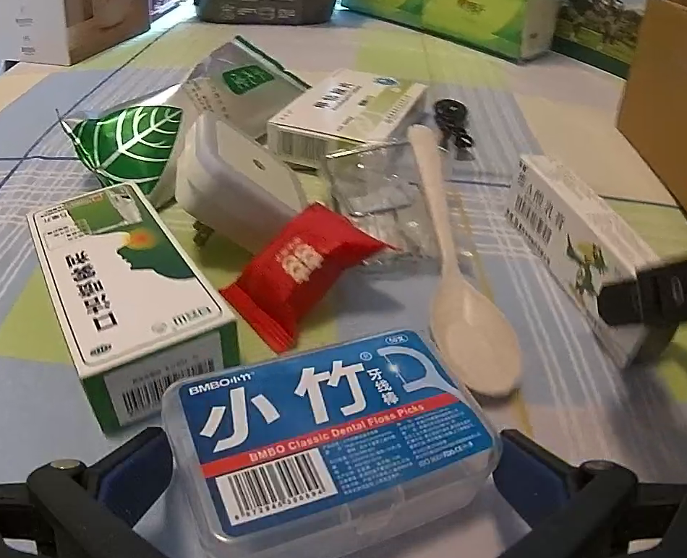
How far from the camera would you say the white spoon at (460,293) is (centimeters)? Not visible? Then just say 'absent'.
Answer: approximately 22.8 centimeters
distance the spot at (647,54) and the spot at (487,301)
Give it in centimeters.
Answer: approximately 30.9 centimeters
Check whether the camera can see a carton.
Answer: yep
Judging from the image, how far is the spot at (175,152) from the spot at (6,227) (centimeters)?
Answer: approximately 10.8 centimeters
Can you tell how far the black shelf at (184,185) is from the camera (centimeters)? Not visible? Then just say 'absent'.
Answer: absent
